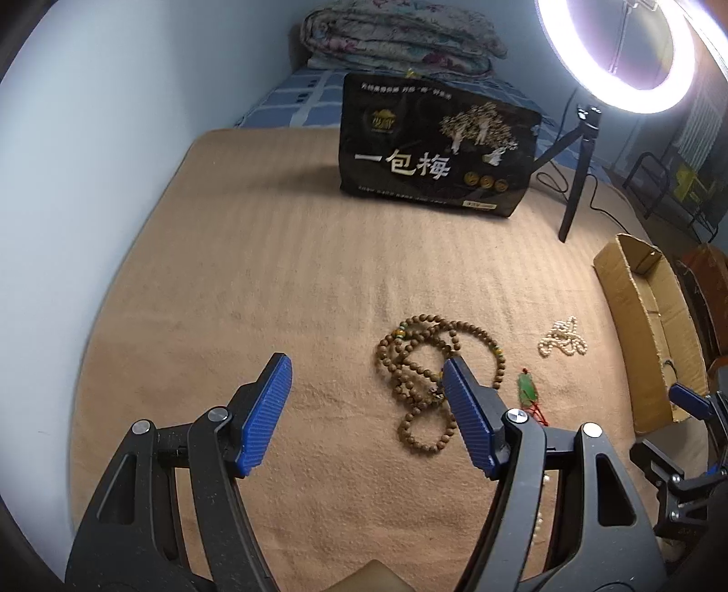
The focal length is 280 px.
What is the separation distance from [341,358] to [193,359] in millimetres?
133

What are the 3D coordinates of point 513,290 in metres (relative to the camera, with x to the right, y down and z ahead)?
(0.162, 0.004, 0.274)

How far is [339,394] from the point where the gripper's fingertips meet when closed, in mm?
93

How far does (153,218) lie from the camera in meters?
0.298

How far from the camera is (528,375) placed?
0.712 ft

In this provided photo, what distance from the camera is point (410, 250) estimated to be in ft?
0.966

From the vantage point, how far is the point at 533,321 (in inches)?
10.00

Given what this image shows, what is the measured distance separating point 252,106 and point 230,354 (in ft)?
2.172

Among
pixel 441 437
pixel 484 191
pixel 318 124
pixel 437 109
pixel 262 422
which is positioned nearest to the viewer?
pixel 262 422

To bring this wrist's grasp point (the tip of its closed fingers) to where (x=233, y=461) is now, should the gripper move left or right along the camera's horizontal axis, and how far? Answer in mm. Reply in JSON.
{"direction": "left", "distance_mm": 35}

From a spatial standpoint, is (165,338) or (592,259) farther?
(592,259)

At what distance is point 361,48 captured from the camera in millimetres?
720

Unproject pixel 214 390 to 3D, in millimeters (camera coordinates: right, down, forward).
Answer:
(-124, 86, 197)

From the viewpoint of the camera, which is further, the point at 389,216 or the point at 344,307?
the point at 389,216

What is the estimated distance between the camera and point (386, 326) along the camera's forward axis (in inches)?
9.58

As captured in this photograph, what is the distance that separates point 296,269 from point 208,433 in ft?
0.709

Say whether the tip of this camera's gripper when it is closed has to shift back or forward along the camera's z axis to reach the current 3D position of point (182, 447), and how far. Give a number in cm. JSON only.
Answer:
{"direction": "back", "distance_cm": 7.0}

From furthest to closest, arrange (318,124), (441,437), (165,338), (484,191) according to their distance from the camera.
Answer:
1. (318,124)
2. (484,191)
3. (165,338)
4. (441,437)

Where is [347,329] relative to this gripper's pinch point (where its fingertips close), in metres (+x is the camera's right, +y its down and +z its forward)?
(-0.015, 0.002, 0.108)

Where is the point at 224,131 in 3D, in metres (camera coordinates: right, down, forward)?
(-0.259, -0.287, 0.412)

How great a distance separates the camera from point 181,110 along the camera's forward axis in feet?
1.054

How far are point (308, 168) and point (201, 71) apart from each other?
31.2 cm

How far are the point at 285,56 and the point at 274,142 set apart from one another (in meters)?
0.615

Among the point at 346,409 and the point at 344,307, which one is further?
the point at 344,307

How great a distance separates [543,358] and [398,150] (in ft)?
0.892

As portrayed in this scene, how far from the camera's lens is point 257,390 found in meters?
0.088

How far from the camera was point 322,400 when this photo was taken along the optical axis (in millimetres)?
204
